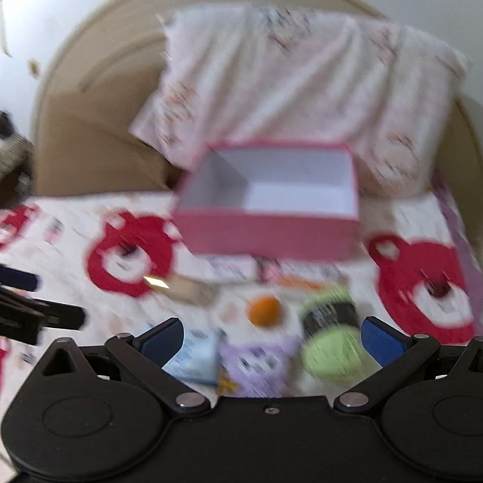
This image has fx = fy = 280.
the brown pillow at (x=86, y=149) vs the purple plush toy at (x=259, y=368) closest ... the purple plush toy
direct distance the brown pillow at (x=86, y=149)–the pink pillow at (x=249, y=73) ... 46.7 centimeters
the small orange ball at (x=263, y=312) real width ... 4.7 centimeters
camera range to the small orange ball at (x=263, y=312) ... 36.3 centimeters
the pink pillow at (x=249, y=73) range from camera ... 44.9 centimeters
